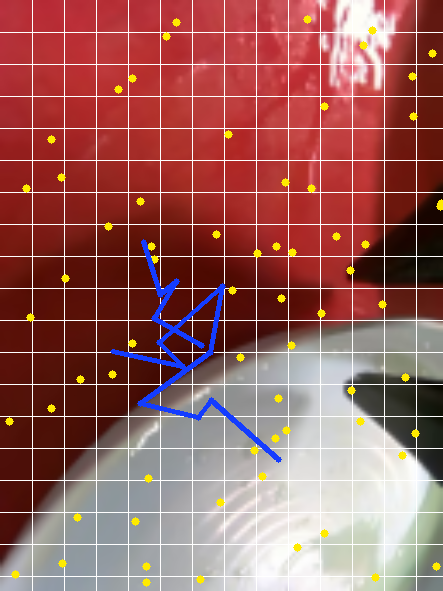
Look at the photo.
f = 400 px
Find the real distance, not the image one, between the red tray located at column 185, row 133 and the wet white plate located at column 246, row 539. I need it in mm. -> Going straight from the red tray located at column 185, row 133 to the wet white plate located at column 246, row 539 covers 107 millimetres.
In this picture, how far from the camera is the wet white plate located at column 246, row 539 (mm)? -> The wet white plate located at column 246, row 539 sits 110 millimetres from the camera.
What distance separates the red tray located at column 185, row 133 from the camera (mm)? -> In camera coordinates, the red tray located at column 185, row 133 has a depth of 82 millimetres.
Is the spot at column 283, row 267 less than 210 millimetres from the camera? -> yes
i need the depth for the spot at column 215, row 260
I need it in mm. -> From the lens, the spot at column 215, row 260 is about 91 millimetres away.
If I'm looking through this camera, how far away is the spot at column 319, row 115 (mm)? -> The estimated depth of the spot at column 319, row 115 from the camera is 93 millimetres.
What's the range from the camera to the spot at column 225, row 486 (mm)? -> The picture puts the spot at column 225, row 486 at a depth of 102 millimetres.
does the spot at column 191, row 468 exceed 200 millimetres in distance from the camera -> no
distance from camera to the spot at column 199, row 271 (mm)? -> The spot at column 199, row 271 has a depth from the camera of 90 millimetres.
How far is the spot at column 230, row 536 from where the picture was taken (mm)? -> The picture puts the spot at column 230, row 536 at a depth of 107 millimetres.
